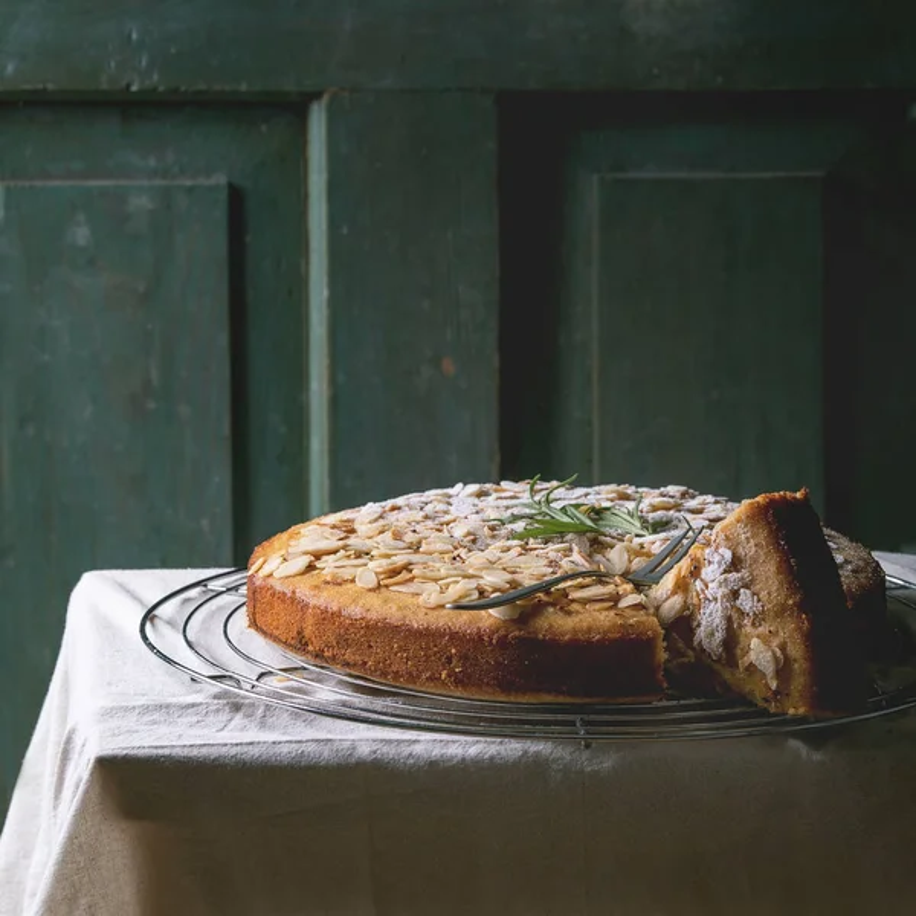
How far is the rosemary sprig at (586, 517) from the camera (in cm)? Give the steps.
Opposite edges: (506, 523), (667, 520)
Real span ≈ 5.5 cm
Apparent span = √((667 - 506)² + (523 - 520)²) = 161 px
Focal length ≈ 2090 px
Depth = focal length · real span / apparent span = 2090 · 5.5 / 161 = 71.4 cm
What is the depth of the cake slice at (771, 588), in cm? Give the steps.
Opposite edges: (751, 498), (823, 715)
Real span ≈ 6.6 cm
Apparent span = √((823 - 751)² + (715 - 498)²) = 229 px
Depth = focal length · real span / apparent span = 2090 · 6.6 / 229 = 60.2 cm
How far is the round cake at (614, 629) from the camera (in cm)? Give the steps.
Opposite edges: (246, 577), (887, 609)
Real span ≈ 19.6 cm
Apparent span = √((887 - 246)² + (609 - 577)²) = 642 px
Depth = focal length · real span / apparent span = 2090 · 19.6 / 642 = 63.8 cm
